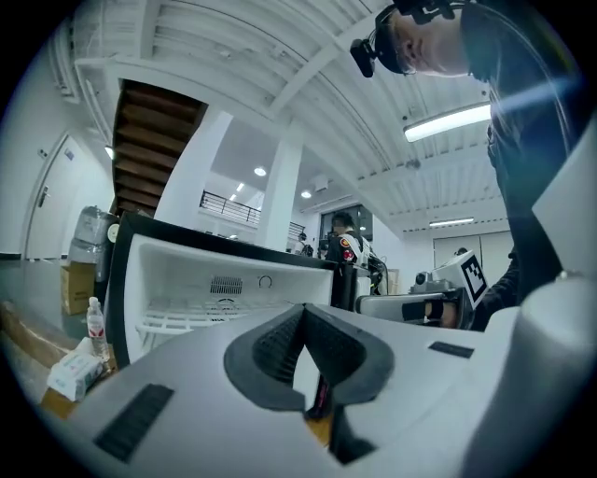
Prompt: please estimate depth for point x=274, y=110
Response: 120.4 centimeters

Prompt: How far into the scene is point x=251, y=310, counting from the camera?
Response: 39.6 centimeters

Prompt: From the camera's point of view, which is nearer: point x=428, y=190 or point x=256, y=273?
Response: point x=256, y=273

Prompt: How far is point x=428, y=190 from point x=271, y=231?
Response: 320.1 centimeters

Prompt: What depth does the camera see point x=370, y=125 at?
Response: 136.2 centimeters

